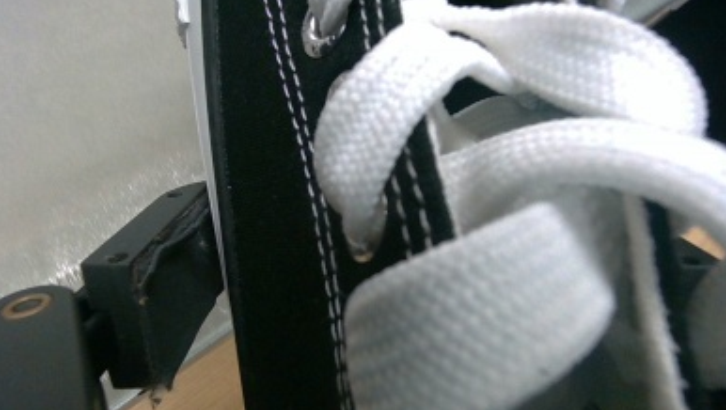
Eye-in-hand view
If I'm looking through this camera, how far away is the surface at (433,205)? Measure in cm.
The camera is 5.7 centimeters from the surface at (433,205).
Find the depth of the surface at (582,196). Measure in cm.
Maybe 5.5 centimeters.
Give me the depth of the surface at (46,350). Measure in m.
Roughly 0.059 meters.
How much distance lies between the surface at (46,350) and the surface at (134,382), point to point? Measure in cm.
Estimated: 1.9 centimeters.
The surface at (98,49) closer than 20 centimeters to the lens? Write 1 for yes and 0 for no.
0
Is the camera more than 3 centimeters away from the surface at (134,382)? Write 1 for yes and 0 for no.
1
